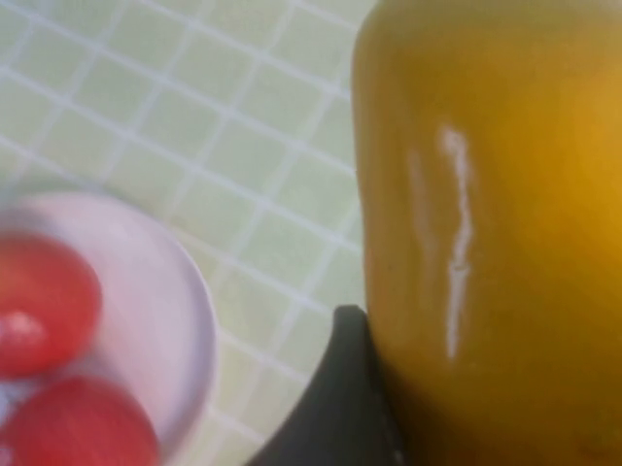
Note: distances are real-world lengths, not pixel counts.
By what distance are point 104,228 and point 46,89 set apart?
0.109m

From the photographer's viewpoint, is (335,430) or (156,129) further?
(156,129)

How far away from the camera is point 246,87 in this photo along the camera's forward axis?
387 millimetres

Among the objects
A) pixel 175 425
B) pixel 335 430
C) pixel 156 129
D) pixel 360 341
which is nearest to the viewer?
pixel 335 430

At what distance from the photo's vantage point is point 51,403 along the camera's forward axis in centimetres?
29.5

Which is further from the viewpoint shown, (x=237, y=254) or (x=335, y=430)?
(x=237, y=254)

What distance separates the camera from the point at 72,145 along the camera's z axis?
1.289ft

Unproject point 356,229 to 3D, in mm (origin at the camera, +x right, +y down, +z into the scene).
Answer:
(29, -10, 360)

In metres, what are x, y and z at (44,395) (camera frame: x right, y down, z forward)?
(-0.133, 0.075, 0.298)

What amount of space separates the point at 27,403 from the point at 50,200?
0.146 meters

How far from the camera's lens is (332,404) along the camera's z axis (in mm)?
85

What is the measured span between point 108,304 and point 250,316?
0.290 ft

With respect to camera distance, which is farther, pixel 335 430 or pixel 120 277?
pixel 120 277

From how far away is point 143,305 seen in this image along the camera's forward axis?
0.361 m

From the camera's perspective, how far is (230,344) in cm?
35.3

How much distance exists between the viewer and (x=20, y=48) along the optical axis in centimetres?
41.3

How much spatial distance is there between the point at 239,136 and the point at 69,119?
11.7 cm

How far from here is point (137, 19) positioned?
407mm

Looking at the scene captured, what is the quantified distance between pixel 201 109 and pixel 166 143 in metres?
0.032

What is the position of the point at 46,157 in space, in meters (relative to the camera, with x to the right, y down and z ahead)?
(-0.174, -0.058, 0.393)

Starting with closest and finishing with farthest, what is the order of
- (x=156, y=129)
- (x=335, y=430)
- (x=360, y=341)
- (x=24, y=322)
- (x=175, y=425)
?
1. (x=335, y=430)
2. (x=360, y=341)
3. (x=24, y=322)
4. (x=175, y=425)
5. (x=156, y=129)

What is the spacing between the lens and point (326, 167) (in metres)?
0.369

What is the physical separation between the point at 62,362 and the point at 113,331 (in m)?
0.046
